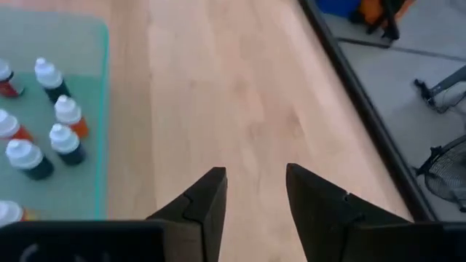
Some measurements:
**Question:** Swiping the bottle located at x=28, y=159 toward the gripper: left or right, from the camera's view?
**Answer:** Right

**Question:** If this photo were rotated 360 degrees, which side would the white cap located at x=49, y=76 be on, right or left?
**Answer:** Left

